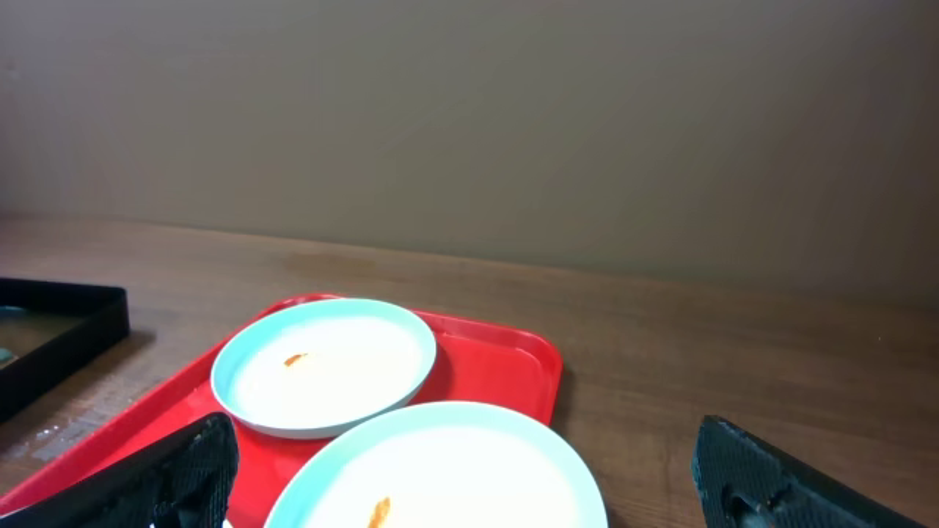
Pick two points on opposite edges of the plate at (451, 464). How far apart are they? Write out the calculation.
Physical size ≈ 17.7 cm
Edges: (307, 464), (584, 464)
Size in pixels = 584 - 307 = 277 px
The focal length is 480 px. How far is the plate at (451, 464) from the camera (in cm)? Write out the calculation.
Distance from the camera = focal length * physical size / size in pixels = 480 * 17.7 / 277 = 30.7 cm
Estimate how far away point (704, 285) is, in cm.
59.2
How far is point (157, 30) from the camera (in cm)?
62.8
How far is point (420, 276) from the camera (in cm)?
60.2
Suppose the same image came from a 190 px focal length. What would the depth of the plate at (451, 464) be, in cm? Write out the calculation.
Distance from the camera = focal length * physical size / size in pixels = 190 * 17.7 / 277 = 12.1 cm
